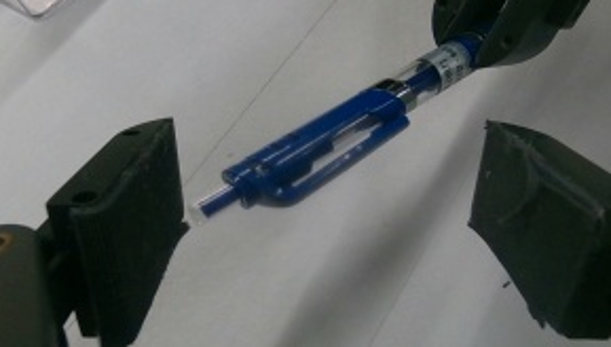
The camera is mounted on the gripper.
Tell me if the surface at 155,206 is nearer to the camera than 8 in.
yep

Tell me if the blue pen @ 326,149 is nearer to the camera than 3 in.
nope

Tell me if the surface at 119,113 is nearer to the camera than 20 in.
yep

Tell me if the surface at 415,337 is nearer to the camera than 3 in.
nope

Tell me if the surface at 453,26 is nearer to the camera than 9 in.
yep

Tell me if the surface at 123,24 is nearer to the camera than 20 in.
yep

